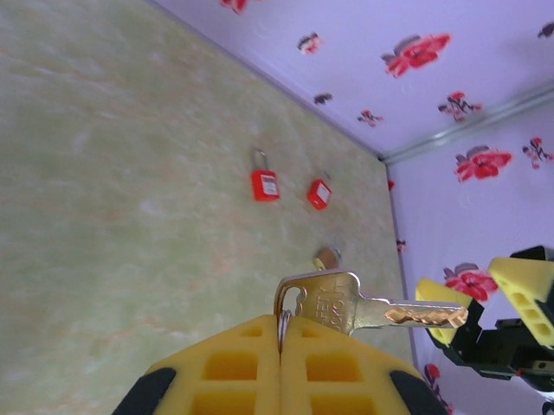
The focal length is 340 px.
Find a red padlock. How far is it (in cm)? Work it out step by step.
Location: (264, 179)
Edges: (251, 177), (274, 173)
Apparent size = sqrt((274 - 251)^2 + (177 - 173)^2) = 23 px
Physical size ≈ 3.9 cm
Depth = focal length * physical size / apparent size = 340 * 3.9 / 23 = 57.7 cm
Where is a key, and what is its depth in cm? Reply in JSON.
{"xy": [330, 300], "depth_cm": 9.9}
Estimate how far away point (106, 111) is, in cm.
39.5
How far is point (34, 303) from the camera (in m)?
0.297
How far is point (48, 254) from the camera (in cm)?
31.5
